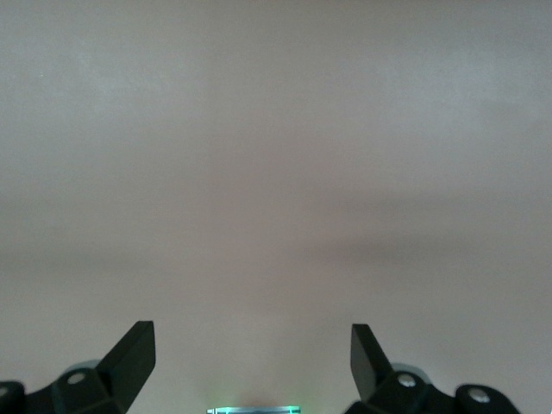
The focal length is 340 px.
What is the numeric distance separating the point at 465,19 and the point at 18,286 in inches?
35.54

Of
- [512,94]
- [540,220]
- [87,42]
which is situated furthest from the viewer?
[540,220]

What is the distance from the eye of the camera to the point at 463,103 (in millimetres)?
572

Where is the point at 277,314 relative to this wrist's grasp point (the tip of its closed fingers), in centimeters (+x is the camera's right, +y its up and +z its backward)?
(0.9, -14.6, -48.2)

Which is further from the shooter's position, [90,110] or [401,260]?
[401,260]

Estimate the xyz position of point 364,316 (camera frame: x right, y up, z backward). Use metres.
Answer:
(0.171, -0.215, -0.659)

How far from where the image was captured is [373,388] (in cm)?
11.7

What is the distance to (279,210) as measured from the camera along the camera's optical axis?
59.7 centimetres

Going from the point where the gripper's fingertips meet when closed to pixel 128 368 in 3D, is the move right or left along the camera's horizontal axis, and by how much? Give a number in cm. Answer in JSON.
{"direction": "left", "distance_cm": 4.5}

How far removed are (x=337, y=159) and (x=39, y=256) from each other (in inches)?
21.98

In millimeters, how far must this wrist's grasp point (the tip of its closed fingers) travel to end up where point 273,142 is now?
440

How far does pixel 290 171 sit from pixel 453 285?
397 millimetres

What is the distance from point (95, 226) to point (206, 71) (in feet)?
1.085

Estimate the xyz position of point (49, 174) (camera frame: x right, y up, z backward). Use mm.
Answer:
(-386, 57, -559)

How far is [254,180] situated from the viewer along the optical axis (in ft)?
1.911

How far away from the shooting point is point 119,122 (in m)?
0.546

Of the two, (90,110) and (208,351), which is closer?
(90,110)

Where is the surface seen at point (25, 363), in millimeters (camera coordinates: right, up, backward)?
(-489, -300, -640)

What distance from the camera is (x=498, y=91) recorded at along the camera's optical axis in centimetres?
57.1

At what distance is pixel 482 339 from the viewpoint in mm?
690

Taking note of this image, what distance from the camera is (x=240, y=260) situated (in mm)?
615

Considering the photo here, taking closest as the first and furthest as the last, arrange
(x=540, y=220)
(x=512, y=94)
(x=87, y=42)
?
(x=87, y=42), (x=512, y=94), (x=540, y=220)

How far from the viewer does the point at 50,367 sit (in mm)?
646

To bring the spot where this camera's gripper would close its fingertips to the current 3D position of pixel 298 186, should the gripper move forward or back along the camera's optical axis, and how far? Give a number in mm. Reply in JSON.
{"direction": "forward", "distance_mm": 426}

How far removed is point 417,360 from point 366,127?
492 millimetres

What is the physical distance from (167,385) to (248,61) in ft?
2.082

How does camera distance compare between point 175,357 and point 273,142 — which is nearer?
point 273,142
